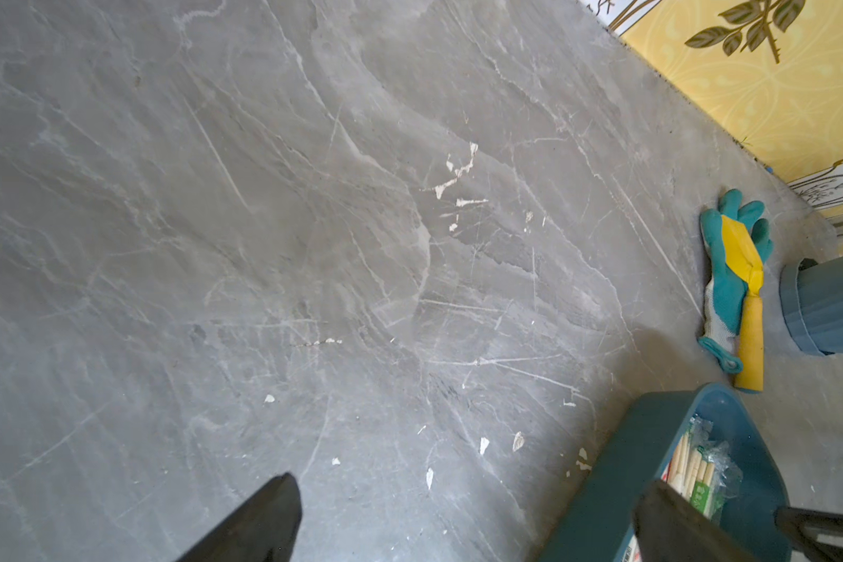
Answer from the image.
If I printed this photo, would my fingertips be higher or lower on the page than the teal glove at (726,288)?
Lower

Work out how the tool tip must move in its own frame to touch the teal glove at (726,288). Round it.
Right: 12 in, down: 3 in, forward: 12 in

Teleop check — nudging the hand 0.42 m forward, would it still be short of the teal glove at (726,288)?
No

